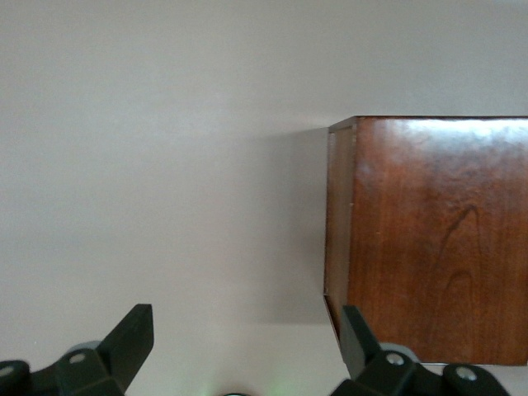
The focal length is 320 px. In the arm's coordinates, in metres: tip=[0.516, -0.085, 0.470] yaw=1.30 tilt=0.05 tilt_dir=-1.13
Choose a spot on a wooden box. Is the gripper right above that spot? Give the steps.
Wooden box: pixel (427, 202)
Where the gripper would land: (270, 203)
Offset right in the picture ≈ 0.210 m
Offset up in the picture ≈ 0.025 m
Picture right, in the arm's axes = (cos(yaw), sin(yaw)) = (cos(1.30), sin(1.30)) = (0.267, 0.964)
Picture up, in the arm's axes = (-sin(yaw), cos(yaw)) = (-0.964, 0.267)
Move = offset right * picture right + offset up * picture up = 0.210 * (0.267, 0.964) + 0.025 * (-0.964, 0.267) = (0.032, 0.209) m
Goal = tip + move = (0.516, -0.085) + (0.032, 0.209) = (0.548, 0.124) m
Distance to move = sqrt(0.032^2 + 0.209^2) = 0.211 m
Lined up (within 0.02 m)? 0.211 >= 0.02, so no
